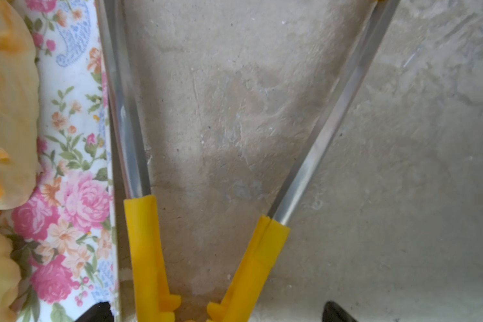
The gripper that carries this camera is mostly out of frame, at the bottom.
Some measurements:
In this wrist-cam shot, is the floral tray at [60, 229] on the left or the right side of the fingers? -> left
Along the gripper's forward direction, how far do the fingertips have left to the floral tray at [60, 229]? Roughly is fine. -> 5 cm
